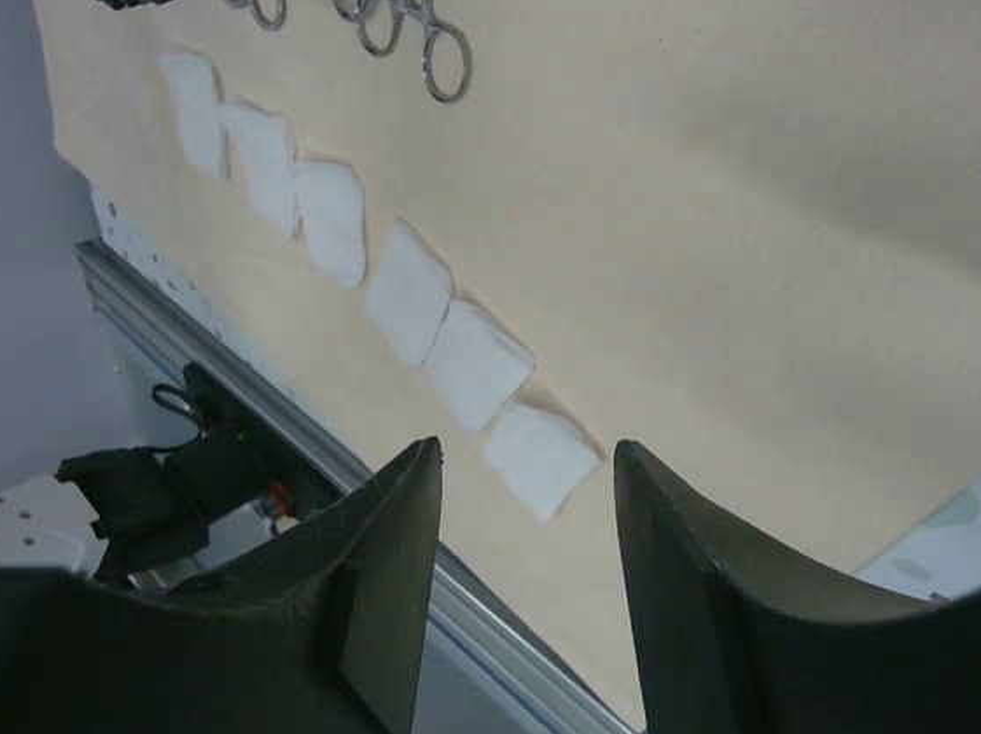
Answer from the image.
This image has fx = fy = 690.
Q1. How much more forward travel do the fingers need to be level with the steel scissors @ (404, 6)?
A1. The steel scissors @ (404, 6) is 7.6 inches ahead.

Q2. Which way to the steel scissors @ (404, 6) from the tool tip, left or right?
A2. Confirmed: left.

